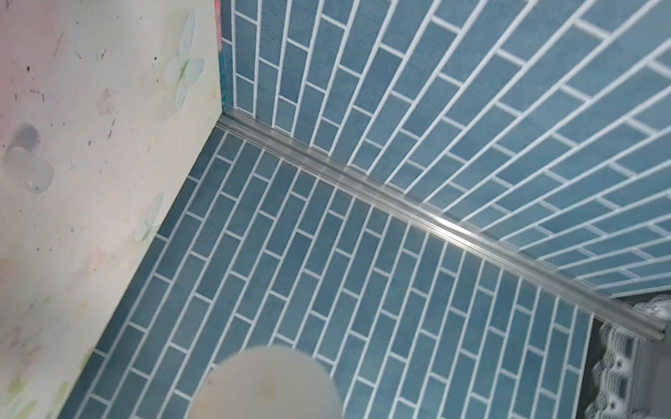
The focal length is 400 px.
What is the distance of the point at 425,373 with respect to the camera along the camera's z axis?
731 mm

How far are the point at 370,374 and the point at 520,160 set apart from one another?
40.5cm

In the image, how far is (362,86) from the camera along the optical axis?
0.616 m

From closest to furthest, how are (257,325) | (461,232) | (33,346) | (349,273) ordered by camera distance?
(33,346)
(257,325)
(349,273)
(461,232)

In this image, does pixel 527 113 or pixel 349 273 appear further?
pixel 349 273

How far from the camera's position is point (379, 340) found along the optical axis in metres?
0.731

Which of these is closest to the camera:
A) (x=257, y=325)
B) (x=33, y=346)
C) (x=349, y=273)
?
(x=33, y=346)

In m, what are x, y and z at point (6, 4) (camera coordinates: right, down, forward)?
(-0.202, -0.117, 0.235)

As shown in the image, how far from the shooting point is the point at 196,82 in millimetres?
569

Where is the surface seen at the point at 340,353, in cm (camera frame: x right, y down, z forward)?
(0.7, 24.6, 70.7)

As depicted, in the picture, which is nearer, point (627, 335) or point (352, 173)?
point (352, 173)

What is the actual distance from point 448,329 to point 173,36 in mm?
644

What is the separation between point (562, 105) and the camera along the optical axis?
1.717 feet

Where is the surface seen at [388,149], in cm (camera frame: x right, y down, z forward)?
(8.5, -9.1, 71.8)

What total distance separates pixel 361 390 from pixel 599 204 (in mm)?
456

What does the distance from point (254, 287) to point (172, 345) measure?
172 millimetres

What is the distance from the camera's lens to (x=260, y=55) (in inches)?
25.29

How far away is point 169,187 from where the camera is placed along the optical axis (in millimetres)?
619

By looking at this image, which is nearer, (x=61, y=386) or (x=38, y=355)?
(x=38, y=355)

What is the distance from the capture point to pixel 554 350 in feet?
2.647

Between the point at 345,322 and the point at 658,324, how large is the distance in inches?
24.38

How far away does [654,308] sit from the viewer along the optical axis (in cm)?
81.1

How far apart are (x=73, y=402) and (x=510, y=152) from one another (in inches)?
30.37
